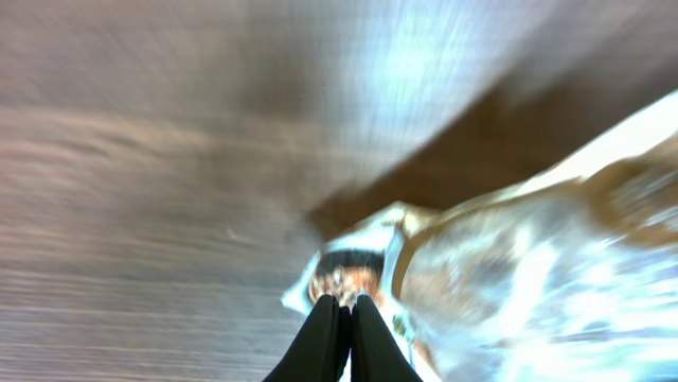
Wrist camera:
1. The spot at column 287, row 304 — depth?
7.0 in
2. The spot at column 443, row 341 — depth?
7.0 in
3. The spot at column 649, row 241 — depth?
6.7 in
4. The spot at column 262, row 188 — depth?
6.4 in
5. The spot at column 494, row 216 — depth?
6.5 in
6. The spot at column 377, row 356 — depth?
2.5 in
